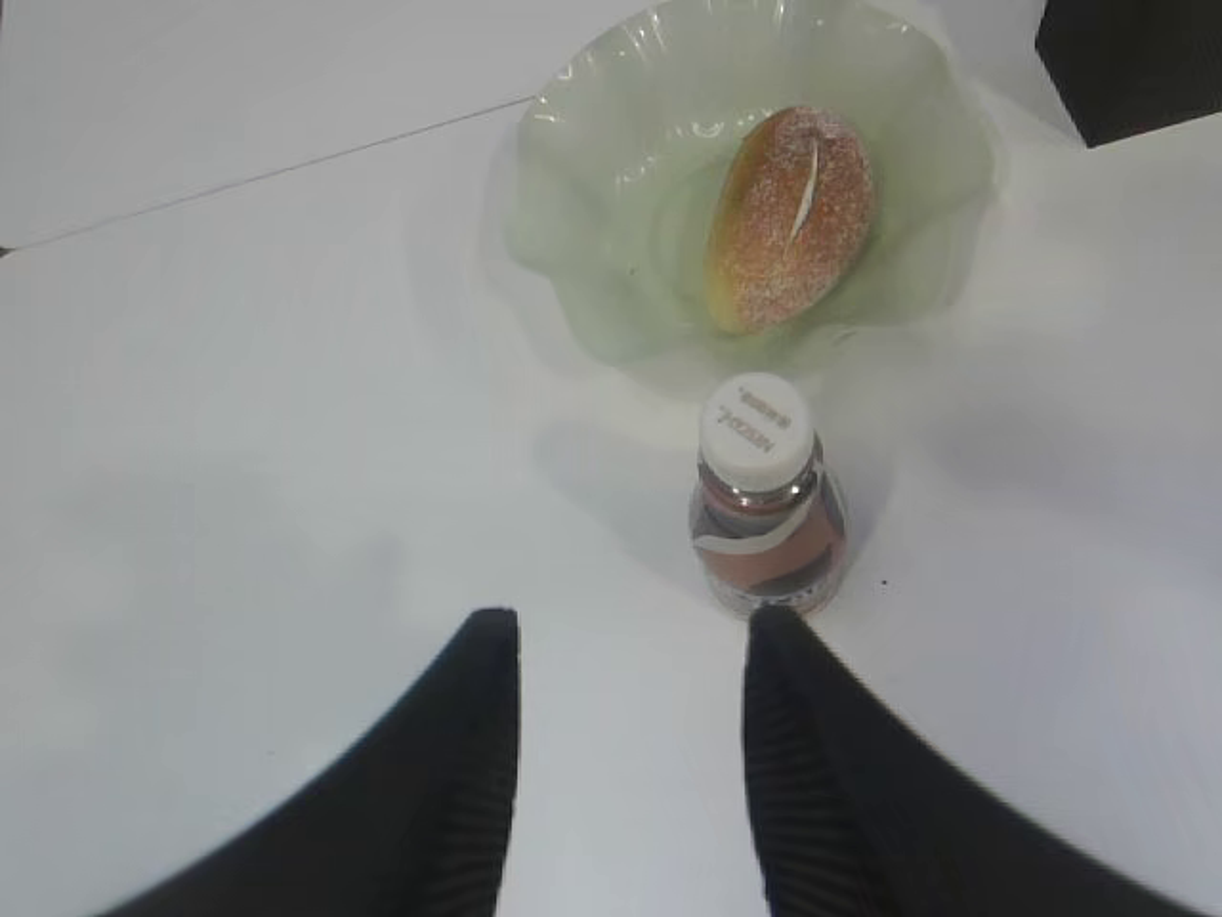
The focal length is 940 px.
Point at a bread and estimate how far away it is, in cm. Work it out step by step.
Pixel: (793, 213)
Opposite edges: (760, 331), (822, 112)
Span in the image = sqrt((822 - 760)^2 + (331 - 112)^2) = 228 px
Real span ≈ 10.2 cm
Distance from the camera = focal length * real span / span in the image = 940 * 10.2 / 228 = 42.1 cm
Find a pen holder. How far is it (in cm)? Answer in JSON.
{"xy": [1146, 58], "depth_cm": 40.8}
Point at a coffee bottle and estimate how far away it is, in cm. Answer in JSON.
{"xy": [768, 509], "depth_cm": 27.9}
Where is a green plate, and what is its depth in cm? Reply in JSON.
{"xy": [573, 230], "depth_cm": 46.0}
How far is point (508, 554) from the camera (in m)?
0.433
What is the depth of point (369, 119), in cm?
55.4
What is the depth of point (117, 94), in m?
0.603
